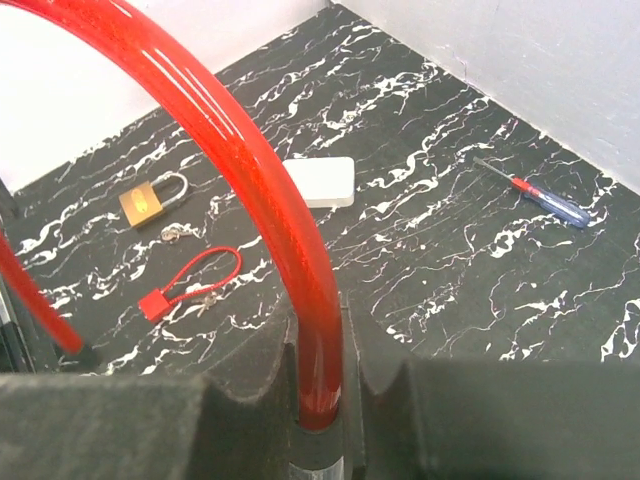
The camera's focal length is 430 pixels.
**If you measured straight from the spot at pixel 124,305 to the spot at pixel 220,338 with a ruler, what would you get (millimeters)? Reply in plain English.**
The Euclidean distance from the spot at pixel 124,305 to the spot at pixel 220,338 measures 145 millimetres.

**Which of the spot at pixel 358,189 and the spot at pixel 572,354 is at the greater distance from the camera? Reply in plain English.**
Seen from the camera, of the spot at pixel 358,189 and the spot at pixel 572,354 the further one is the spot at pixel 358,189.

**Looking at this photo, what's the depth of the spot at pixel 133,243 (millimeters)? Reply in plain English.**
The camera is separated from the spot at pixel 133,243 by 617 millimetres.

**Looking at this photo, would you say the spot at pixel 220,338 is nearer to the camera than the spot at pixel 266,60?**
yes

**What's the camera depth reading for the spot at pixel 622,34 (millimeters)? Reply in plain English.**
The range from the camera to the spot at pixel 622,34 is 457 millimetres.

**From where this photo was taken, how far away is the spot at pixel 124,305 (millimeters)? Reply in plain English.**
The estimated depth of the spot at pixel 124,305 from the camera is 567 millimetres.

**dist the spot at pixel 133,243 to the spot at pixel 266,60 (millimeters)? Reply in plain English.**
A string stretched from the spot at pixel 133,243 to the spot at pixel 266,60 would measure 403 millimetres.

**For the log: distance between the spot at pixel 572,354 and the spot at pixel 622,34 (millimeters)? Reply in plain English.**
Measured point to point, the spot at pixel 572,354 and the spot at pixel 622,34 are 349 millimetres apart.

